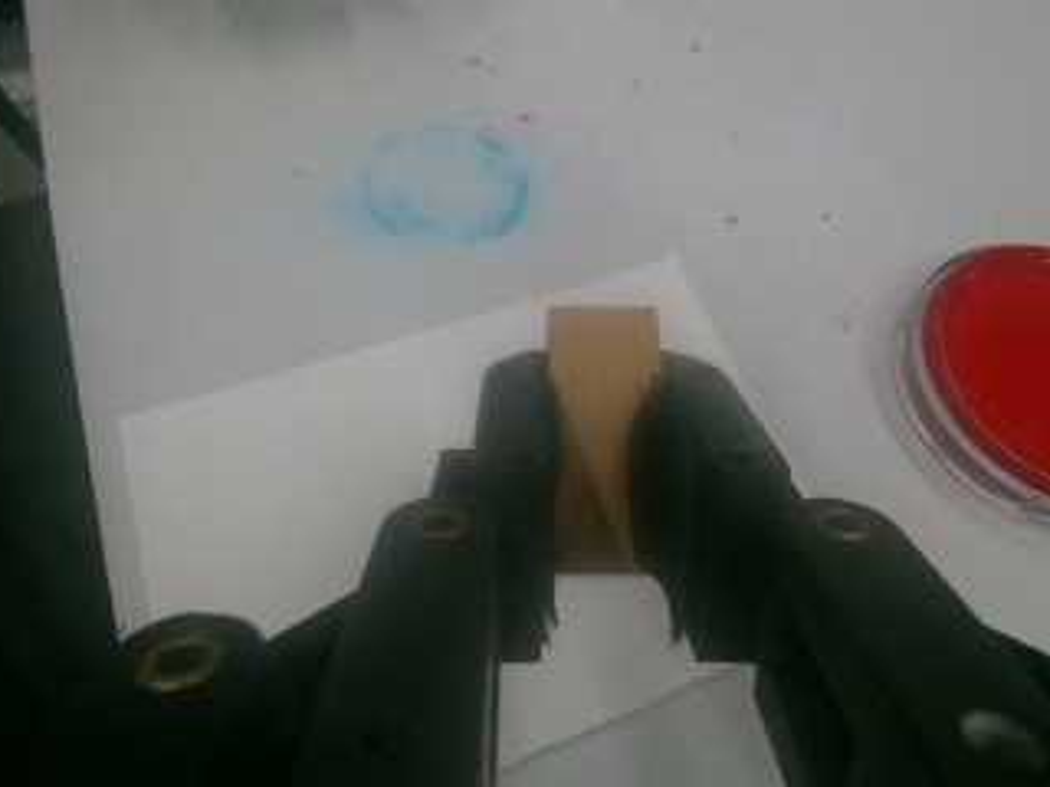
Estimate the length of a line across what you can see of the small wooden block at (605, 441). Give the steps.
Physical size ≈ 3.8 cm
Opposite edges: (605, 309), (605, 572)
Apparent size = 572 - 309 = 263 px
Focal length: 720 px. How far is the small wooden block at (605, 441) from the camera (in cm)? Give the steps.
Distance from the camera = focal length · physical size / apparent size = 720 · 3.8 / 263 = 10.4 cm
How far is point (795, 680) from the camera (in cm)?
6.6
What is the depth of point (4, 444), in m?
0.187
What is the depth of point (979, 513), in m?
0.177
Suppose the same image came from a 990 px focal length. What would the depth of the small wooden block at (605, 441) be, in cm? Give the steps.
Distance from the camera = focal length · physical size / apparent size = 990 · 3.8 / 263 = 14.3 cm
